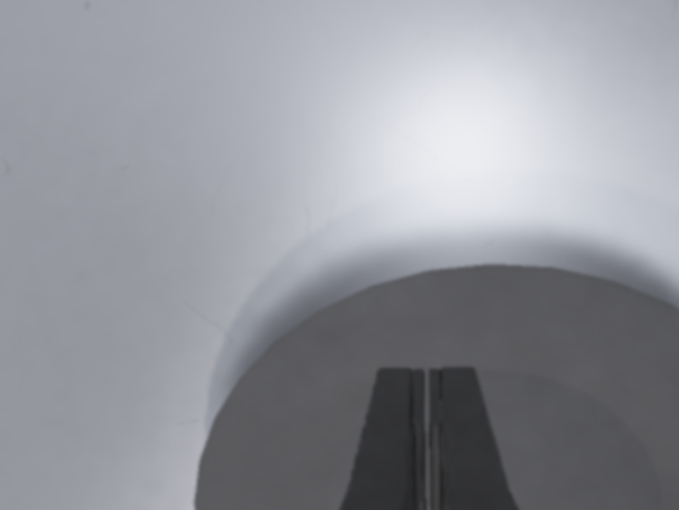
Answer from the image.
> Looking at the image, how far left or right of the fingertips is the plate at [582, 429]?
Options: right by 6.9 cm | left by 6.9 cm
right by 6.9 cm
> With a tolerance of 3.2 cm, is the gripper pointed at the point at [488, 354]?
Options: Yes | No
No
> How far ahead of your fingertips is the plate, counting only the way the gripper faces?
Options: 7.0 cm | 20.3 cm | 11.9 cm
11.9 cm
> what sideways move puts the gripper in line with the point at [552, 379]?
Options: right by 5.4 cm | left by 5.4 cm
right by 5.4 cm
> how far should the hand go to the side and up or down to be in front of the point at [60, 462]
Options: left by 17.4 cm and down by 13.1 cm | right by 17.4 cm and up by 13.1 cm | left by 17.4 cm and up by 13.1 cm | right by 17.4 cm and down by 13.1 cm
left by 17.4 cm and down by 13.1 cm
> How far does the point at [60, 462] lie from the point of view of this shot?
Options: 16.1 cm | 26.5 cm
26.5 cm
